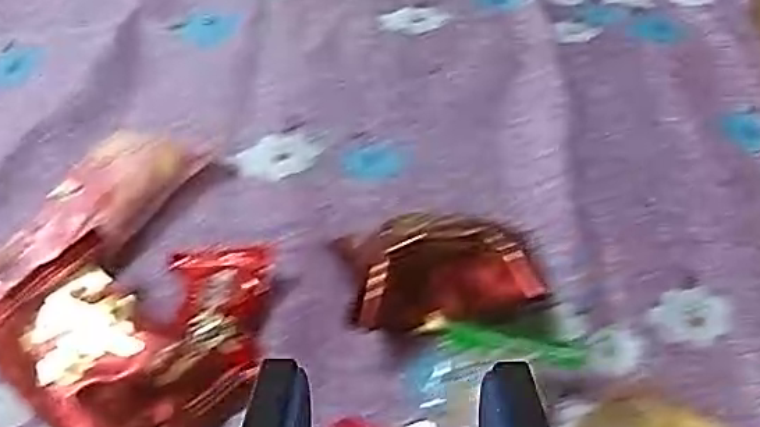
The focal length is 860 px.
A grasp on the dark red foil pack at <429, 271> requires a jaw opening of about 3.0 cm.
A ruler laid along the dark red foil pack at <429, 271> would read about 4.6 cm.
